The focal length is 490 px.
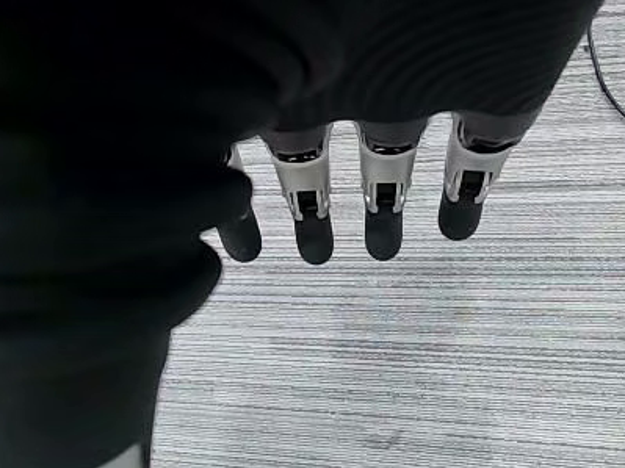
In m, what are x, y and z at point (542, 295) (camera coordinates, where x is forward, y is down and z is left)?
(0.571, 0.073, -0.276)

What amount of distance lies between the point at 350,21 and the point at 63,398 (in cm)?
6.1

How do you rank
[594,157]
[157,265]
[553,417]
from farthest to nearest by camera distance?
[594,157] → [553,417] → [157,265]

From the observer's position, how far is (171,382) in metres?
0.674

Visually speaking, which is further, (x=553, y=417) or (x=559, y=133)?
(x=559, y=133)

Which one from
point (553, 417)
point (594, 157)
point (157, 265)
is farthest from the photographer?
point (594, 157)

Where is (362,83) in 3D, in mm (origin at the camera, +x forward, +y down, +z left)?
(91, -26, -9)

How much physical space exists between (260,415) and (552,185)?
0.473 m

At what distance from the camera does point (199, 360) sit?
67.3cm

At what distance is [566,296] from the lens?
563mm

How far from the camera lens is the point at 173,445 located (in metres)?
0.643

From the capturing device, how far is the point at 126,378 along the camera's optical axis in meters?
0.061

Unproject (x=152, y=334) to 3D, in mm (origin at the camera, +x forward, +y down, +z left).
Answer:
(63, 13, 20)

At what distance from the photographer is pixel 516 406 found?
53.7 cm

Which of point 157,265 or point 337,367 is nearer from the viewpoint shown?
point 157,265

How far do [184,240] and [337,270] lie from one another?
1.958 ft

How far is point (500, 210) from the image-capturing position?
2.037 feet

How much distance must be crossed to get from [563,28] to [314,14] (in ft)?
0.141

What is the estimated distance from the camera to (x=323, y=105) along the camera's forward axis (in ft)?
0.321

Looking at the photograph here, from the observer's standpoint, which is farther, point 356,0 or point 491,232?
point 491,232

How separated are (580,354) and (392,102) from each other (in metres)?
0.551

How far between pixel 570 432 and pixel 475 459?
4.31 inches

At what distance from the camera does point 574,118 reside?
2.087 ft
